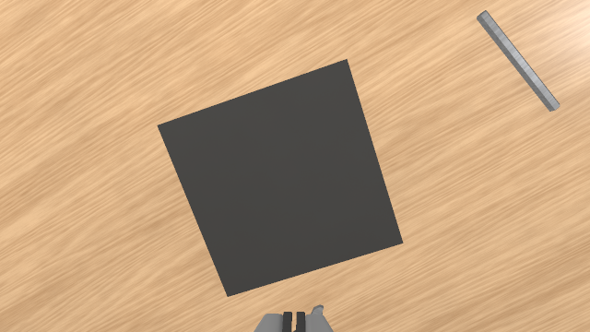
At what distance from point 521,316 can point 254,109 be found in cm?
19.4

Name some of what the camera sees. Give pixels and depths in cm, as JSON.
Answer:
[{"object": "tile", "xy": [283, 179], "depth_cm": 21.7}]

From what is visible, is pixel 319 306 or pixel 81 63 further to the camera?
pixel 319 306

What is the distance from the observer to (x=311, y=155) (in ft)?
0.702

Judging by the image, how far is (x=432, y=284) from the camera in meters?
0.232

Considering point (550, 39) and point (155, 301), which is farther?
point (155, 301)

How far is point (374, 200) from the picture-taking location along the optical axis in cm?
21.9

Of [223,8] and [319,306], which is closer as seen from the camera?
[223,8]

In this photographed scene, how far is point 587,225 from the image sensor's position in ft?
0.731

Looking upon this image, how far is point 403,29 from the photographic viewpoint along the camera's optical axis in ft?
0.667

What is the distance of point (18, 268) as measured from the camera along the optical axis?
0.235 metres

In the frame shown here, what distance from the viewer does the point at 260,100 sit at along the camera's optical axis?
0.685 ft

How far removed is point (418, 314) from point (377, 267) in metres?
0.039

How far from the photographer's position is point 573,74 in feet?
0.677

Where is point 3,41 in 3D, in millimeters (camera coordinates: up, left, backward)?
(64, 150, -208)

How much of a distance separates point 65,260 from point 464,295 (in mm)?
230

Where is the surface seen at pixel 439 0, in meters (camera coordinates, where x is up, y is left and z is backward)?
(0.082, -0.071, -0.200)

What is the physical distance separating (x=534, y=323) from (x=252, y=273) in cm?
16.7
